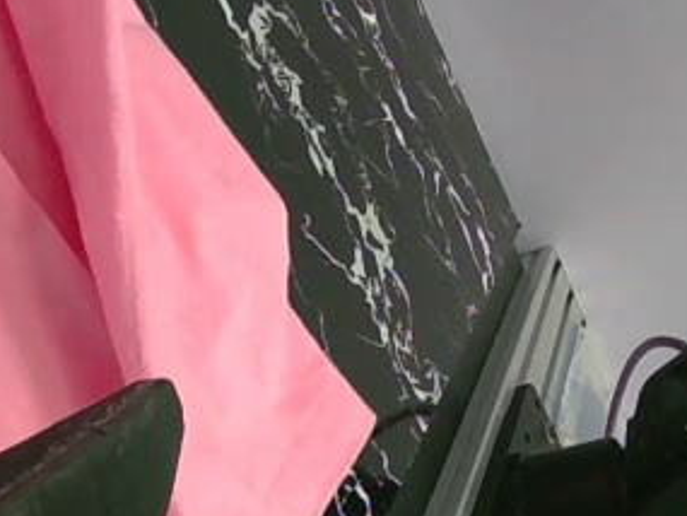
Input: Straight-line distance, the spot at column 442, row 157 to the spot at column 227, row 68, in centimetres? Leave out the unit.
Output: 23.2
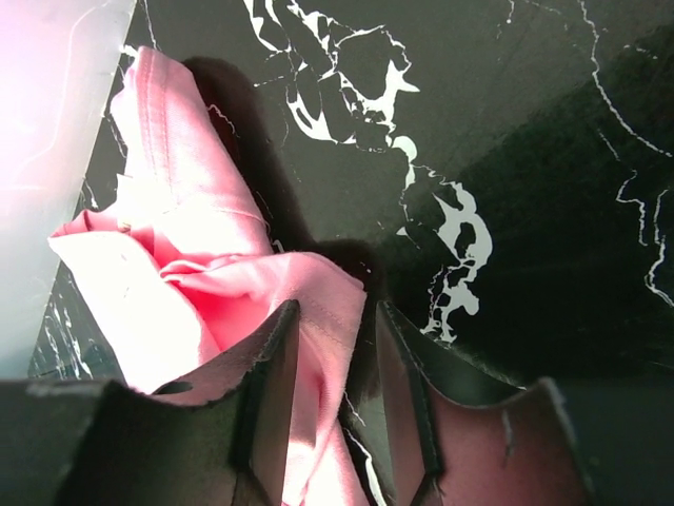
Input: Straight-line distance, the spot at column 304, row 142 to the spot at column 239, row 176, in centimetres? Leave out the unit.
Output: 3.8
